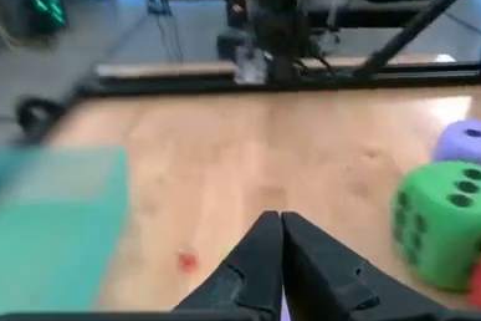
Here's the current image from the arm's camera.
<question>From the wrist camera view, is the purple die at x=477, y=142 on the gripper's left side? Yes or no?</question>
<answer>No.</answer>
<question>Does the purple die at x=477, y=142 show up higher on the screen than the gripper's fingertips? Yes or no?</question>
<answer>Yes.</answer>
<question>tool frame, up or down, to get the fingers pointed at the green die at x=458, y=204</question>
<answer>Down.</answer>
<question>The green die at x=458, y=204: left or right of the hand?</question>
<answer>Right.</answer>
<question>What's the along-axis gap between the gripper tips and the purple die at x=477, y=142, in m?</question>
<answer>0.256m.</answer>
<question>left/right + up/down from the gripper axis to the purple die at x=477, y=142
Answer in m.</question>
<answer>0.207m right, then 0.060m down.</answer>
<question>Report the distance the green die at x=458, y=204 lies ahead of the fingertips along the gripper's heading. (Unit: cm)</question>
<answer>17.2cm.</answer>
